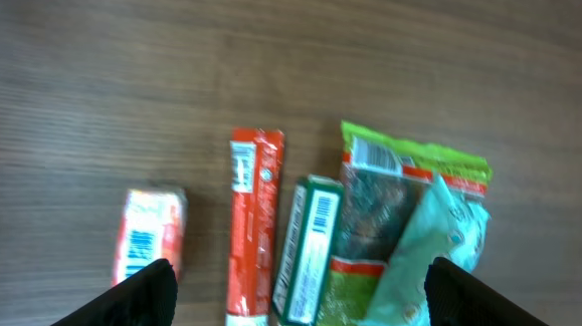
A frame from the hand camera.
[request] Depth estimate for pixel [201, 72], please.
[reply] 219 mm.
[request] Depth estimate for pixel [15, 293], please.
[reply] 195 mm.
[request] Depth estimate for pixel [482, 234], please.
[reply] 238 mm.
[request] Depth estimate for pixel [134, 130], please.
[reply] 209 mm.
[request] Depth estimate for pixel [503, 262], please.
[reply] 284 mm.
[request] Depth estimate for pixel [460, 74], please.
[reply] 270 mm.
